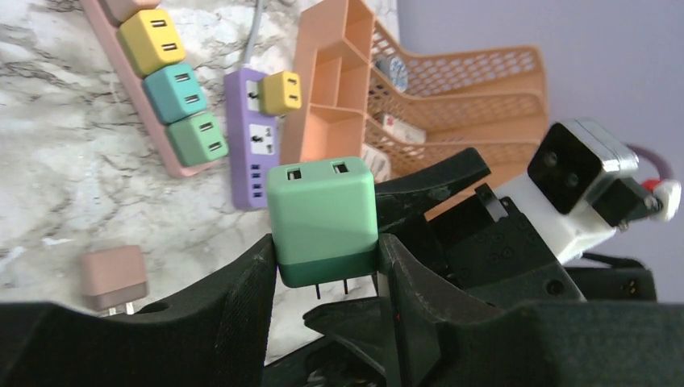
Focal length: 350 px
(1) If I want a cropped picture showing the yellow adapter at (x=281, y=90) without the pink power strip at (x=135, y=90), should I cut from the right or left side?
Solution: Left.
(2) Which horizontal direction in the camera image points from the pink power strip at (x=135, y=90) toward the purple strip at (x=253, y=154): right or left?
Solution: Right.
(3) Under the convention that brightness falls off with distance from the lens in a depth image, which object shows up more brightly, the yellow adapter at (x=281, y=90) or the green plug adapter at (x=323, y=222)?
Solution: The green plug adapter.
